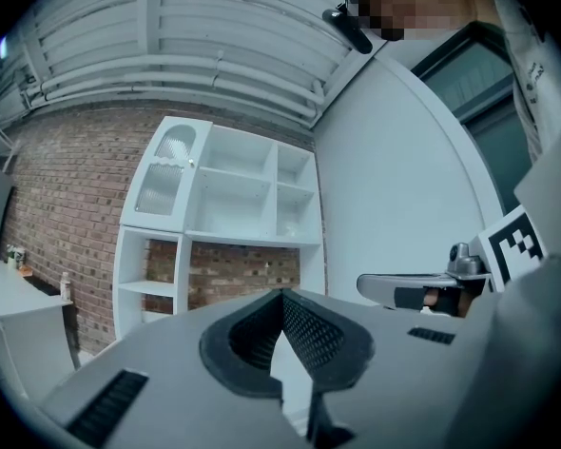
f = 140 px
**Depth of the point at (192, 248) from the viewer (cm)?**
76.2 centimeters

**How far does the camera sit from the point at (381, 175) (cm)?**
77.0 centimeters

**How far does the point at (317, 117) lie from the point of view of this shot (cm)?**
119.4 centimeters

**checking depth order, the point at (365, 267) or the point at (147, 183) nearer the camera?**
the point at (147, 183)

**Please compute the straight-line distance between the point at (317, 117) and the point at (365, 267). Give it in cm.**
139.7 centimeters

